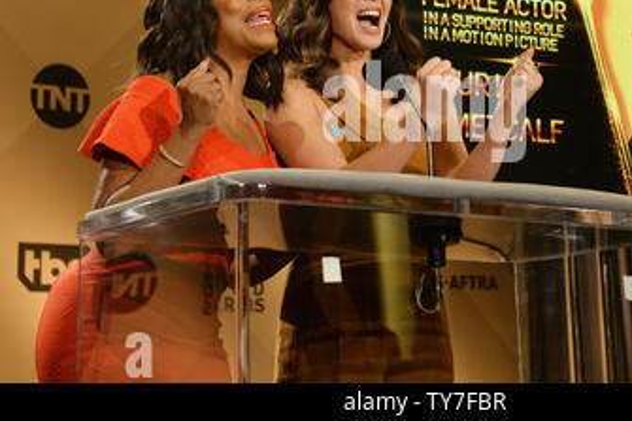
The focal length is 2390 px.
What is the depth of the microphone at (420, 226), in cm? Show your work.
Edges: (438, 58), (423, 314)
Physical size parallel to the image plane ~ 35.6 cm
Apparent size = sqrt((438 - 423)**2 + (314 - 58)**2) = 256 px
Distance from the camera = focal length * physical size / apparent size = 2390 * 35.6 / 256 = 332.4 cm
